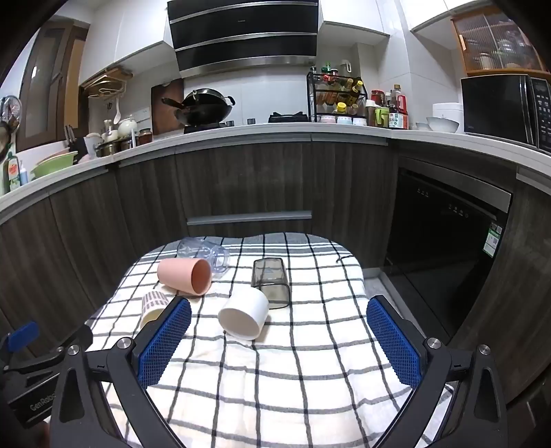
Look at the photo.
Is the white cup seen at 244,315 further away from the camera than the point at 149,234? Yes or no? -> no
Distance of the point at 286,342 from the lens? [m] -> It's about 0.291m away.
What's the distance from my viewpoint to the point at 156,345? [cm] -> About 6.6cm from the camera.
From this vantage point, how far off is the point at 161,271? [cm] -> It's 38.8cm away.
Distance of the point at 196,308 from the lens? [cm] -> The point at 196,308 sits about 36.2cm away.
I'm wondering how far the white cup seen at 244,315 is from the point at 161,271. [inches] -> About 9.0in.
